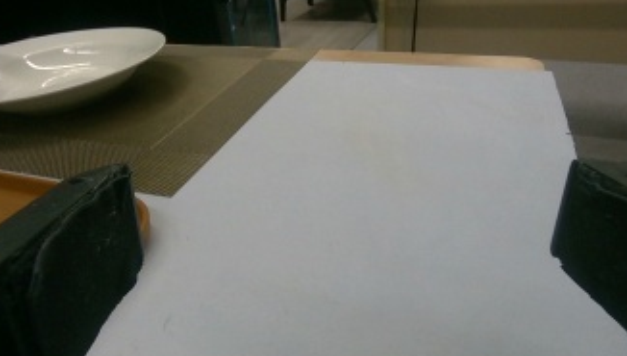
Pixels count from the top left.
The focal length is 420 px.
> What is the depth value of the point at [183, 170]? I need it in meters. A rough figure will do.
0.28 m
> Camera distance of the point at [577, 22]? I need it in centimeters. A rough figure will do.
130 cm
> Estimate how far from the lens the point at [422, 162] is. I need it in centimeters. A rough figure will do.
27 cm
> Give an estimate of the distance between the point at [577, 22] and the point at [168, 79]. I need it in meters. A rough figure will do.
1.37 m
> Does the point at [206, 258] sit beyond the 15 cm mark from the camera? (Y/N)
Y
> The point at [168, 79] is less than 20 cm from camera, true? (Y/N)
N
